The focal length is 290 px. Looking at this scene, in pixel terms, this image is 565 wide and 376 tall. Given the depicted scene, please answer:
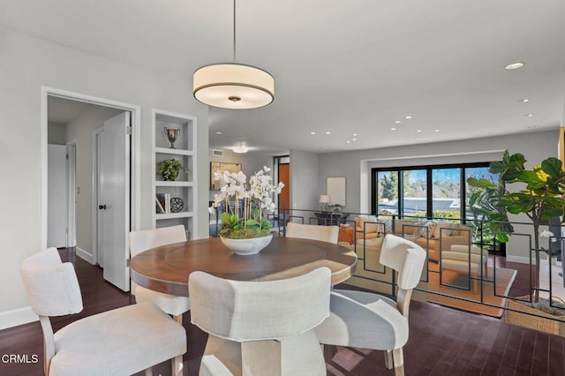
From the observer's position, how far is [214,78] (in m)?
1.73

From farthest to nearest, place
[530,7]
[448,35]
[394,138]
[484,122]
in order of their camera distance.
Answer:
[394,138] → [484,122] → [448,35] → [530,7]

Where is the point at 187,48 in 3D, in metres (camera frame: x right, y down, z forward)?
(-0.87, -1.29, 2.67)

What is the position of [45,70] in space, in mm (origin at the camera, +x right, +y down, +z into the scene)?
(-2115, -1051, 2588)

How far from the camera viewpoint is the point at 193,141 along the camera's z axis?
365 centimetres

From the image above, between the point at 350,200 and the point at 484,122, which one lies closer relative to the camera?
the point at 484,122

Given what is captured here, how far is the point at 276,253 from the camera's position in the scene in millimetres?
1797

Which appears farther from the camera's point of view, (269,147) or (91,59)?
(269,147)

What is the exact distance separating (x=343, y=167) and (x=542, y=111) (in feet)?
17.4

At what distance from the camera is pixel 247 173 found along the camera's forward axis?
1029cm

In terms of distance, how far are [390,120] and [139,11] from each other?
4.26 metres

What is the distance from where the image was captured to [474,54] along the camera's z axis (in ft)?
8.92

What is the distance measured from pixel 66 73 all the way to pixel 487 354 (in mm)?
4168

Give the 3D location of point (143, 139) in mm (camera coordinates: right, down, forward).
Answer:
(-1547, -535, 3227)

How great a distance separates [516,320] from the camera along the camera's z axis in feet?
9.08

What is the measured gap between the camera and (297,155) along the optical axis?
360 inches

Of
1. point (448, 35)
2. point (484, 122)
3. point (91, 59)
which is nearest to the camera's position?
point (448, 35)

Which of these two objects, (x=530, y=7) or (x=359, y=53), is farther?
(x=359, y=53)

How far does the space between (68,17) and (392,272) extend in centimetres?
384

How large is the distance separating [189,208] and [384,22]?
286cm

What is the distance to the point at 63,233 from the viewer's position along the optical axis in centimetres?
549

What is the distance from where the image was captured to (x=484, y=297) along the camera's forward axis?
415 cm

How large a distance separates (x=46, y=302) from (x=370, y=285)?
11.1ft
